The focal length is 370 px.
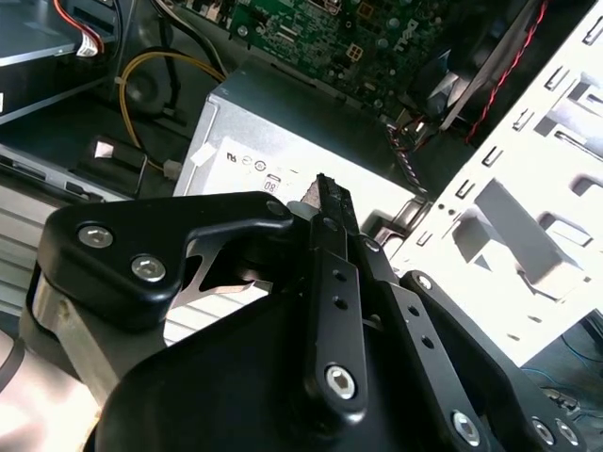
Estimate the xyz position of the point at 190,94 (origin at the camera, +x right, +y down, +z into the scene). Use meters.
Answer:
(-0.102, -0.119, 0.346)

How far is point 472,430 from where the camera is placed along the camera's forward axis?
66mm

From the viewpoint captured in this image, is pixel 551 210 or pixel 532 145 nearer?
pixel 532 145

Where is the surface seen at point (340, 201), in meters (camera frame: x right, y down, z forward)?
(0.016, -0.009, 0.151)

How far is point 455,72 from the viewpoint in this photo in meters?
0.221

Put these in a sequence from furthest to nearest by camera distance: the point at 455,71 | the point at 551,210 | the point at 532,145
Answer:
the point at 551,210, the point at 532,145, the point at 455,71

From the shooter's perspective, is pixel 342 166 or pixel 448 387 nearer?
pixel 448 387

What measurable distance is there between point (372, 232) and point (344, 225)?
0.103m

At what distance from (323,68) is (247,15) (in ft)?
0.245

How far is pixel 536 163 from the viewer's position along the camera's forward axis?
0.366 metres

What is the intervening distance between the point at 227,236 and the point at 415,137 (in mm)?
250

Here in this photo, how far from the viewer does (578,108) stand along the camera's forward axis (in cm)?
33.6

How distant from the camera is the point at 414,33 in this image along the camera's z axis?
0.990 ft

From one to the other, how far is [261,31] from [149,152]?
0.137 metres

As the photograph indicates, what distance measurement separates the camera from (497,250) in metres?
0.425

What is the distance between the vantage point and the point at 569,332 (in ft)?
4.976

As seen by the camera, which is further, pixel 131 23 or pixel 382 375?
pixel 131 23

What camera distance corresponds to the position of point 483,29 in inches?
7.99

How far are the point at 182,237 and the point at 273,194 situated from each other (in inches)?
5.59

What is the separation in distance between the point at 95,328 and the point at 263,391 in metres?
0.034

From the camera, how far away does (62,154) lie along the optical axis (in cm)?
23.3

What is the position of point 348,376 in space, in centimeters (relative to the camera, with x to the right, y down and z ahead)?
(0.8, 2.7, 6.6)

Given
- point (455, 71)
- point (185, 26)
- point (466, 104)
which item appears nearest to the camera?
point (466, 104)
